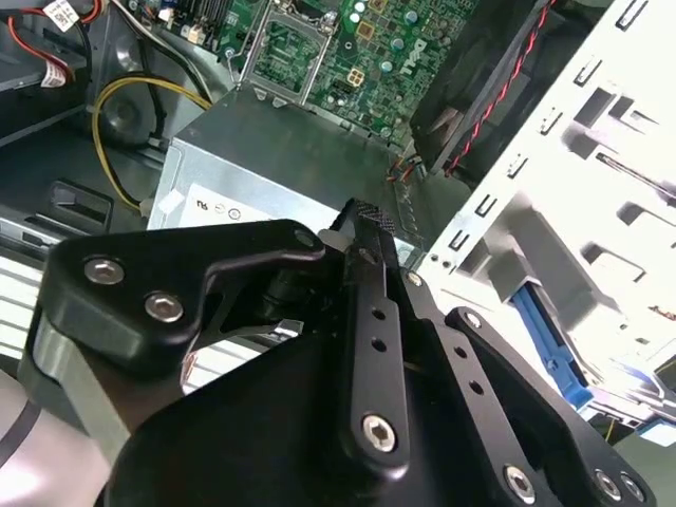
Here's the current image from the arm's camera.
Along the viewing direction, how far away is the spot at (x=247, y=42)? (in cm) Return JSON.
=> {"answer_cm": 30.4}
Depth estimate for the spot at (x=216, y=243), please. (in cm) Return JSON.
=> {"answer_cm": 9.4}
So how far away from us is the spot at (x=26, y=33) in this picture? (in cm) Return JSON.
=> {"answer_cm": 26.9}
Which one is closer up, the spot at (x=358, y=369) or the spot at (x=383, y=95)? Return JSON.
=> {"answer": "spot at (x=358, y=369)"}
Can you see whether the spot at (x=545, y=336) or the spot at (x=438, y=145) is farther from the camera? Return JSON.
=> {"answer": "spot at (x=545, y=336)"}
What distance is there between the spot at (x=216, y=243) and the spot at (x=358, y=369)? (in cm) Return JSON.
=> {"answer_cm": 4.3}
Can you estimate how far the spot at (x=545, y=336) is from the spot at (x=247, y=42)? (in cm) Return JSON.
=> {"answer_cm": 32.0}
